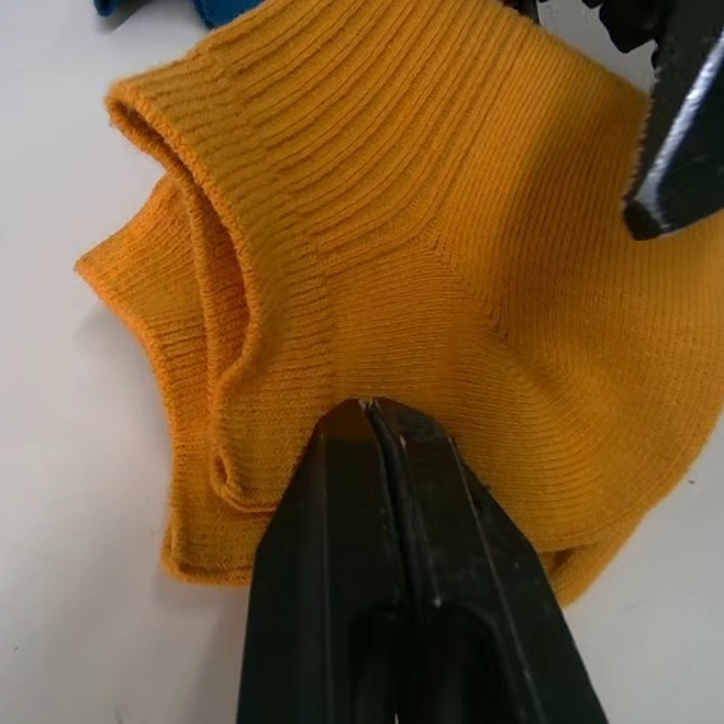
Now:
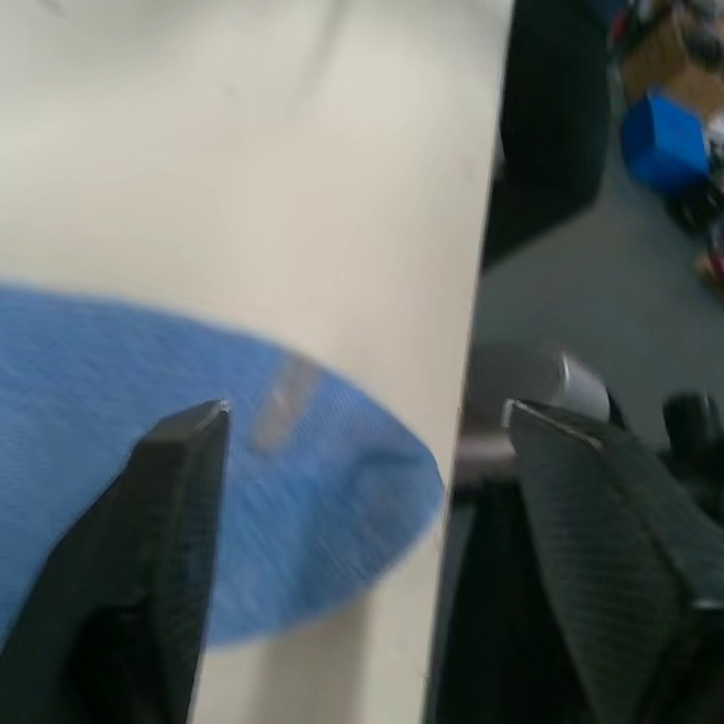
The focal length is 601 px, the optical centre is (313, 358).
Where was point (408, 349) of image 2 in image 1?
out of view
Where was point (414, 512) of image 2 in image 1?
out of view
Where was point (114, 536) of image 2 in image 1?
on the gripper
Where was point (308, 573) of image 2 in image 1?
out of view
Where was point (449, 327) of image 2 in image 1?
out of view
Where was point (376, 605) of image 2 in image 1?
out of view
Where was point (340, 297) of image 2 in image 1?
out of view
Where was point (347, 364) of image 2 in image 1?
out of view
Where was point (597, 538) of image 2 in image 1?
on the gripper
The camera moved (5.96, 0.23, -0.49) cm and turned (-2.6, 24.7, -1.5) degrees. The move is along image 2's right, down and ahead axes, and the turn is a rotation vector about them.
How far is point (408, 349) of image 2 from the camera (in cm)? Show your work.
Same point in image 1: out of view, so can't triangulate
Estimated depth ≈ 16.9 cm
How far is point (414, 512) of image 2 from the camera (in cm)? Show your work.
Same point in image 1: out of view, so can't triangulate
Estimated depth ≈ 14.1 cm
